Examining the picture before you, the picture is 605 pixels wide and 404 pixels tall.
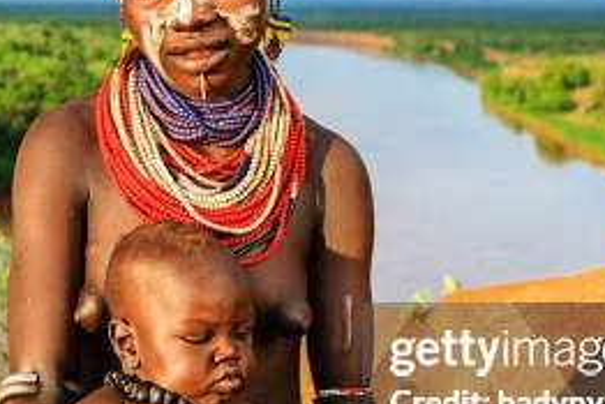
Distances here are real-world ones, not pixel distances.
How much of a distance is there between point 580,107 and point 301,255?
117ft

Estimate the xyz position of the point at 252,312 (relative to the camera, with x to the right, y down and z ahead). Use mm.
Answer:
(-102, 226, 2283)

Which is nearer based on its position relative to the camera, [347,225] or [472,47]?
[347,225]

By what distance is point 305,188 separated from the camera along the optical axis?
2.82 m

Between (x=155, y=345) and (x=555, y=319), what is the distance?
25.8 feet

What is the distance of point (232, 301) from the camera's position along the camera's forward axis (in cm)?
221

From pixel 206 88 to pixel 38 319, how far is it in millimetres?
674

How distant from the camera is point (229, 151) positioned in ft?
9.02

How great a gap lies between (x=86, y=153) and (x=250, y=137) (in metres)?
0.40

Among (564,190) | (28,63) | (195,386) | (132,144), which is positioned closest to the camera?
(195,386)

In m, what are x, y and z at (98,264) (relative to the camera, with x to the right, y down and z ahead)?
(-0.49, 0.15, 2.66)

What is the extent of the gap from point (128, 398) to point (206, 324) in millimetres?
288

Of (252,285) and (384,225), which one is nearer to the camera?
(252,285)

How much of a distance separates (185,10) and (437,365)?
701cm

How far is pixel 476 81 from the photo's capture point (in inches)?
2090

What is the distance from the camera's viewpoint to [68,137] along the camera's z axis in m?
2.69

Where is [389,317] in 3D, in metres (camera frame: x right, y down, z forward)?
(0.78, 1.05, 10.26)

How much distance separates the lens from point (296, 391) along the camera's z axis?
2.82 m

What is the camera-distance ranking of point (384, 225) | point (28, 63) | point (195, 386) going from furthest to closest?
1. point (28, 63)
2. point (384, 225)
3. point (195, 386)

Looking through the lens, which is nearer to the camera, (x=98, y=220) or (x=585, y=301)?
(x=98, y=220)

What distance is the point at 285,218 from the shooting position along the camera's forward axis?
275 centimetres

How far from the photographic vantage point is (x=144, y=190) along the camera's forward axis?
265cm

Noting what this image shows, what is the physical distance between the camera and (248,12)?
256cm
